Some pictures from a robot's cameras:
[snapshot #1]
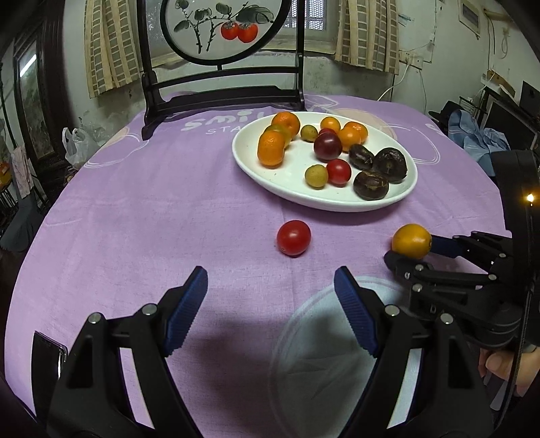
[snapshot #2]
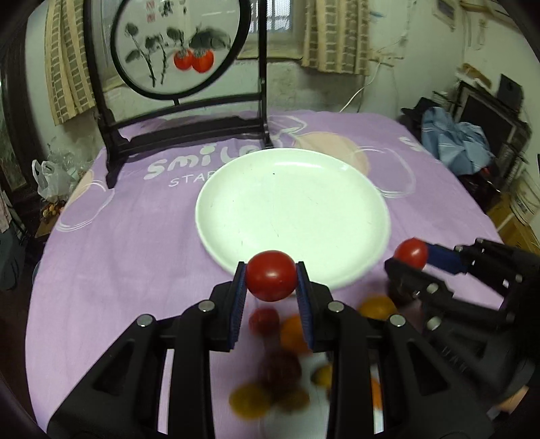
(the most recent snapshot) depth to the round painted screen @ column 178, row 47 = 24.7 centimeters
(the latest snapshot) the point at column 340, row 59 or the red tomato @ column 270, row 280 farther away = The point at column 340, row 59
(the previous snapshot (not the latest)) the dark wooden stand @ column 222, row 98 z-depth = 40.5 centimeters
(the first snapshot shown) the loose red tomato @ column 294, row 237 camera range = 16.7 centimeters
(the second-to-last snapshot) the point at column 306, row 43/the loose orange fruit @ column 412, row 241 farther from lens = The point at column 306, row 43
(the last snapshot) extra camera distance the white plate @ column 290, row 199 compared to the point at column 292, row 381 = 17.4 centimeters
